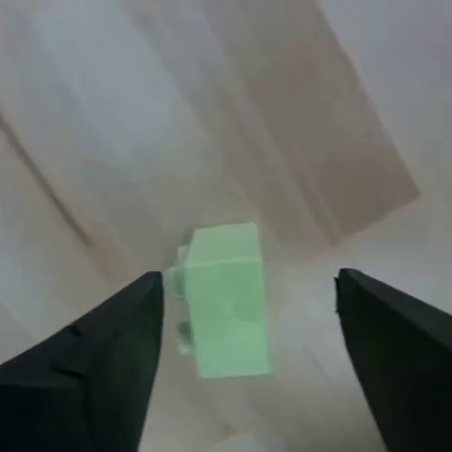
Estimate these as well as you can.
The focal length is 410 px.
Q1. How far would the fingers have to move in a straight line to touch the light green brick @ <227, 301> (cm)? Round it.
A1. 1 cm.

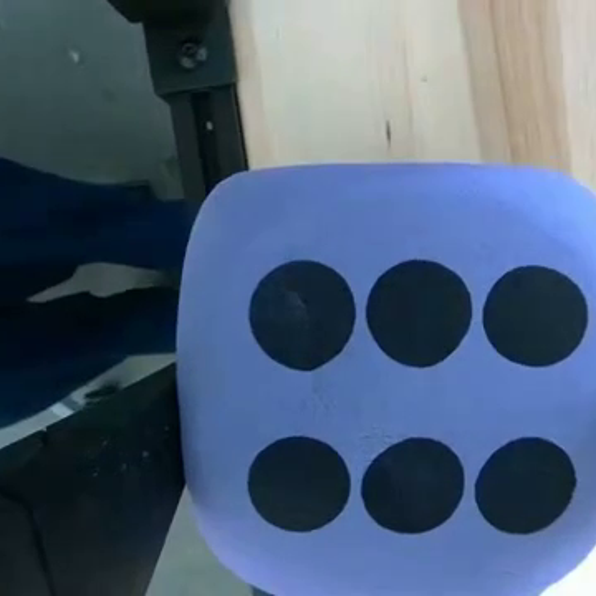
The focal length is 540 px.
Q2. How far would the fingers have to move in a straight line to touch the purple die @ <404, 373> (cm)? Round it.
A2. 2 cm.

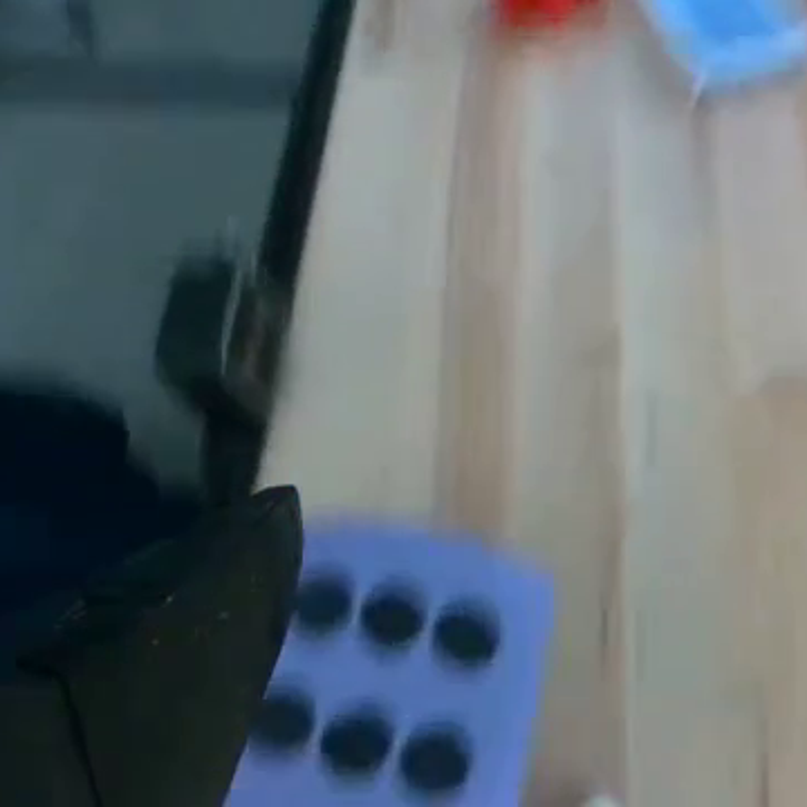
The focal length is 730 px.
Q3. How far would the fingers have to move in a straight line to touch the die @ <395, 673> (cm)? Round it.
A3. 10 cm.

